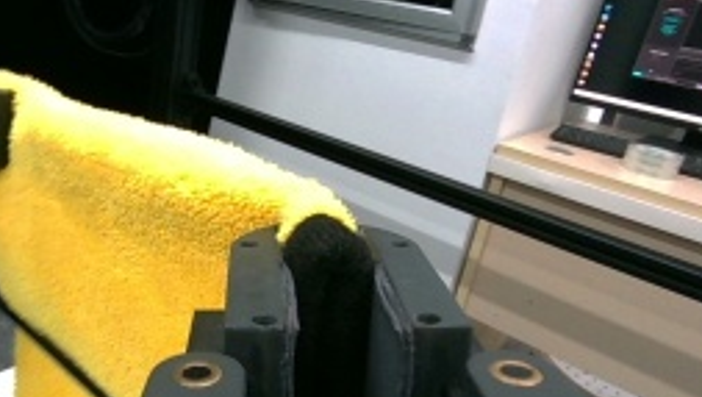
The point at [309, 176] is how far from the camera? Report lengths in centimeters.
163.7
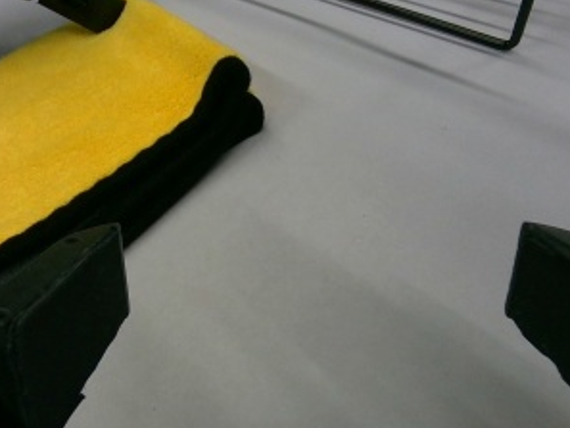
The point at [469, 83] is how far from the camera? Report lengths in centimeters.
17.9
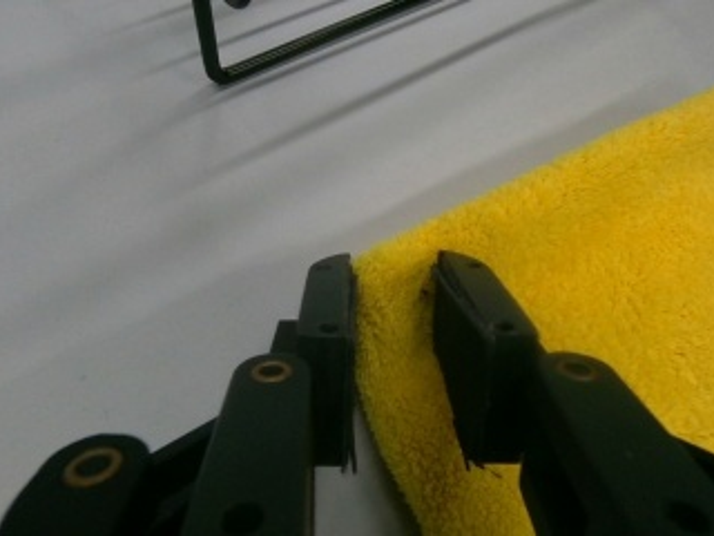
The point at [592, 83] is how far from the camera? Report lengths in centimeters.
16.7
